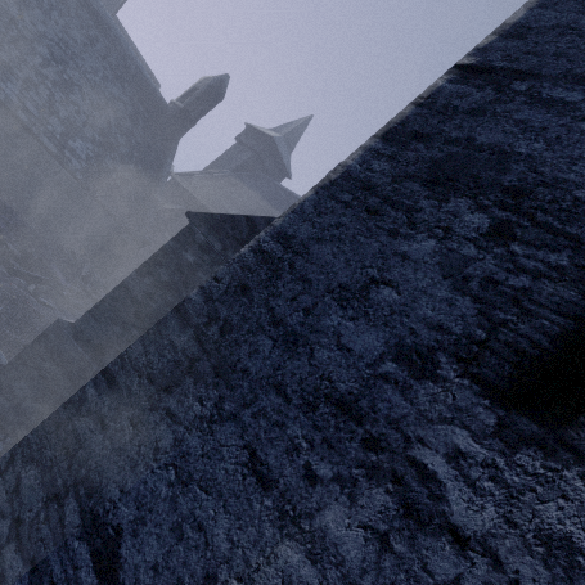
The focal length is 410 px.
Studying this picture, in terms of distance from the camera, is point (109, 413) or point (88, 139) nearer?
point (109, 413)

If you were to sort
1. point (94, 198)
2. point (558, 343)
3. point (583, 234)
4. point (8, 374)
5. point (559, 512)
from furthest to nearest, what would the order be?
point (94, 198) > point (8, 374) > point (583, 234) > point (558, 343) > point (559, 512)

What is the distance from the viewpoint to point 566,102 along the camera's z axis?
2.37 meters

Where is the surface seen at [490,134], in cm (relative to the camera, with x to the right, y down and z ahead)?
(107, -87, 244)

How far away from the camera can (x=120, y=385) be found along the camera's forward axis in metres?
2.36

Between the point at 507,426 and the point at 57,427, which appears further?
the point at 57,427

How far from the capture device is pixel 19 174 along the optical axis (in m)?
15.7

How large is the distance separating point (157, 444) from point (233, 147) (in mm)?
35951

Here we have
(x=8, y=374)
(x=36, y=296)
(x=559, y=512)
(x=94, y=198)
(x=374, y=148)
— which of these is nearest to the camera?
(x=559, y=512)

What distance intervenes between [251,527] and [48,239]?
59.1ft

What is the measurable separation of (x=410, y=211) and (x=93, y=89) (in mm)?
20937

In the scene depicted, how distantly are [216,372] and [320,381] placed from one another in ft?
1.93

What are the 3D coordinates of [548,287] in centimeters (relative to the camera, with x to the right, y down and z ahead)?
(104, -2, 183)

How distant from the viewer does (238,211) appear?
2708 cm

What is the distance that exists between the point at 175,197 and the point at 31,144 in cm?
1403

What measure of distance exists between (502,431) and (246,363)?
1156 mm

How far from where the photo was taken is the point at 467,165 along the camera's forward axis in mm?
2372

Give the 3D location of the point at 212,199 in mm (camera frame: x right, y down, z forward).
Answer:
(-5616, -6333, 28084)

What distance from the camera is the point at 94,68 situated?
18680mm

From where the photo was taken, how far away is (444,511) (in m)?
1.49

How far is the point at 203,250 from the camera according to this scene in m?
6.13

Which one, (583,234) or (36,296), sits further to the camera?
(36,296)

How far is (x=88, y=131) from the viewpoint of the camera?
17852 millimetres
